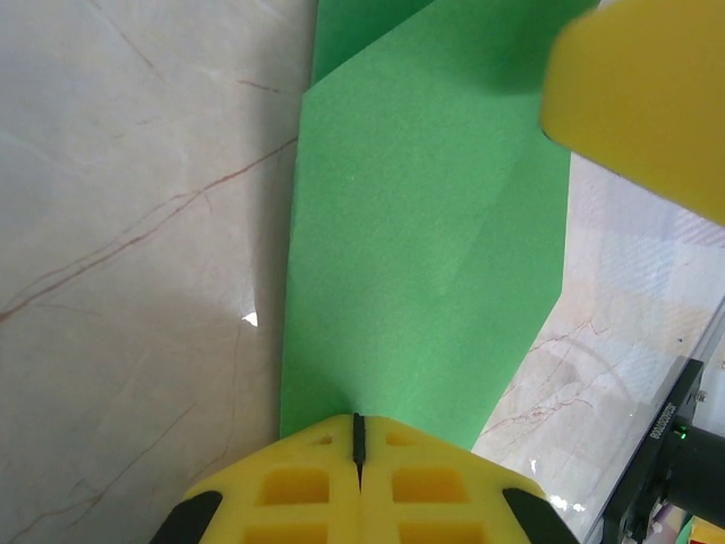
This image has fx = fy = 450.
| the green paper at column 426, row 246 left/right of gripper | right |
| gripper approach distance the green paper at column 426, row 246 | 0.021 metres |
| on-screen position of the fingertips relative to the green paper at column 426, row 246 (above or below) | below |
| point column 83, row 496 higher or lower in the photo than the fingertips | lower |
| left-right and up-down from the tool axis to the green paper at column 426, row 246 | 0.014 metres to the right / 0.036 metres up |
